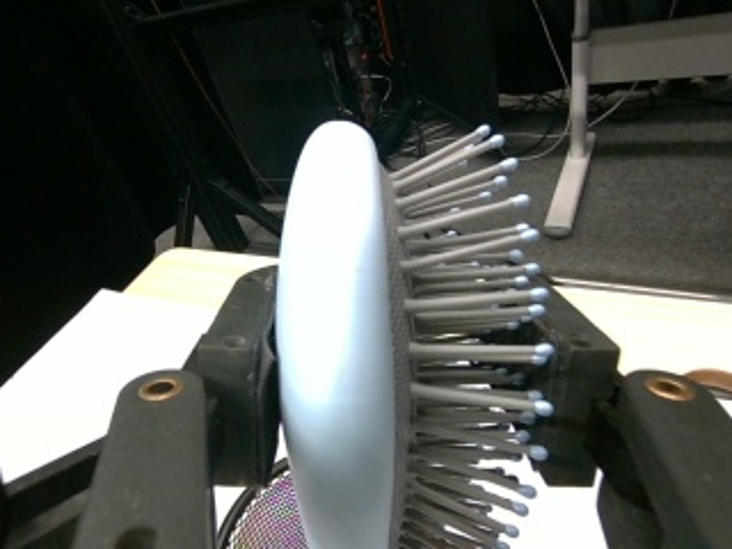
<question>Which is closer: the bristles located at (479, 298), the point at (106, 99)? Return JSON.</question>
<answer>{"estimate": "bristles located at (479, 298)"}</answer>
<question>Is the point at (408, 97) more in the foreground than the point at (76, 170)? Return JSON.</question>
<answer>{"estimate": false}</answer>
<question>Please report the distance between the lens and the point at (328, 520). Give it in centimetres. Return JSON.</question>
<answer>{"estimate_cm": 7.7}</answer>
<question>Checking: how far is the point at (481, 33) from my camera right now? Give it in centimetres. Return JSON.</question>
<answer>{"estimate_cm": 141.0}</answer>
<question>Could you estimate how much farther the point at (24, 369) is from the camera than the point at (474, 419)? Give it in centimetres. Return JSON.</question>
<answer>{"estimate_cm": 36.2}</answer>
